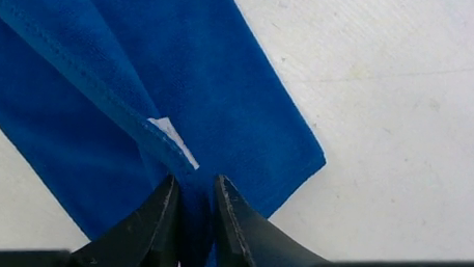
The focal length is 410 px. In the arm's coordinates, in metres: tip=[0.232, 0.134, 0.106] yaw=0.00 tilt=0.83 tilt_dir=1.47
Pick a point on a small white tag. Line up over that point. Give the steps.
Small white tag: at (163, 123)
Spot straight below the gripper: (181, 158)
Error right in the image ≈ -0.010 m
Error up in the image ≈ 0.020 m
Image right, in the arm's axes = (cos(yaw), sin(yaw)) = (cos(0.00), sin(0.00)) = (1.000, 0.000)
Image up, in the arm's axes = (-sin(yaw), cos(yaw)) = (0.000, 1.000)
Move = error right · image right + error up · image up = -0.010 · (1.000, 0.000) + 0.020 · (0.000, 1.000) = (-0.010, 0.020) m
New position = tip + move = (0.232, 0.134) + (-0.010, 0.020) = (0.222, 0.154) m
Length of the move = √((-0.010)² + 0.020²) = 0.022 m
Already lined up (within 0.02 m)? 0.022 ≥ 0.02, so no
